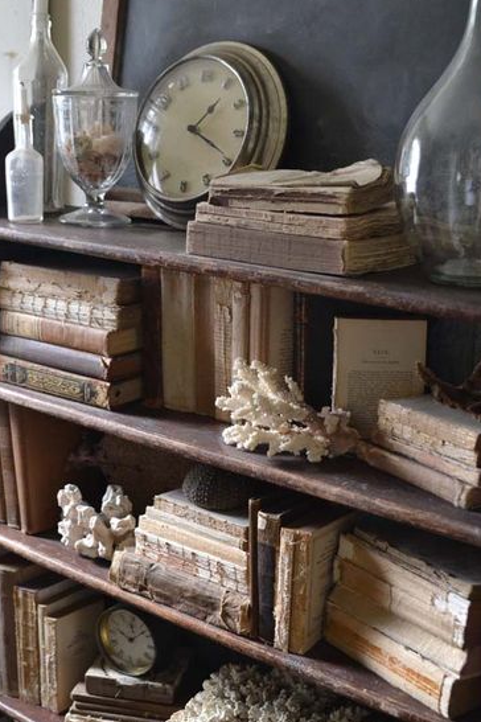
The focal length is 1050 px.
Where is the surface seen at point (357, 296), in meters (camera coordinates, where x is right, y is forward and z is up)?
(0.15, 1.38, 0.08)

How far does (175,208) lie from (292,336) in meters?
0.37

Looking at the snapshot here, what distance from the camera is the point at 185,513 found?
5.64 feet

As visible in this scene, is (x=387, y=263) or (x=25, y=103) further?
(x=25, y=103)

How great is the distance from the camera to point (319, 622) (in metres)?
1.59

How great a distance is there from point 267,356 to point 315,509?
0.25 metres

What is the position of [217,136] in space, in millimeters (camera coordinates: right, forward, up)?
(-40, 1804, 385)

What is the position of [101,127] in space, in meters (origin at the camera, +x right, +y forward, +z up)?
(-0.24, 1.83, 0.41)

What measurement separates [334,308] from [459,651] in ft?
1.90

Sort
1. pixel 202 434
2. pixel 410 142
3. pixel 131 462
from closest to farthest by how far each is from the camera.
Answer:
pixel 410 142, pixel 202 434, pixel 131 462

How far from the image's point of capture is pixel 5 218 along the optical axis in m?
1.95

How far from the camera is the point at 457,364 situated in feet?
5.31

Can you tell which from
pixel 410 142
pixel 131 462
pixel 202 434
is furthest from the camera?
pixel 131 462

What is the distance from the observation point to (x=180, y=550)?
1.71 m

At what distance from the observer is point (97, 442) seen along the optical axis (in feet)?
6.77

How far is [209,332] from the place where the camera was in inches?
67.1

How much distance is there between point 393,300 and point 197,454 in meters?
0.42

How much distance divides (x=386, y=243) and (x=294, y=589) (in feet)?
1.70

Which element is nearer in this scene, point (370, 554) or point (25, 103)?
point (370, 554)

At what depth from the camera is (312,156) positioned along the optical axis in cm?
176

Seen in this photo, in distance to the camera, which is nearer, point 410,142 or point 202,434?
point 410,142

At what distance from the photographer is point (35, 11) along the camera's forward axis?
199 centimetres

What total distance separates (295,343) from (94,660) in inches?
31.1
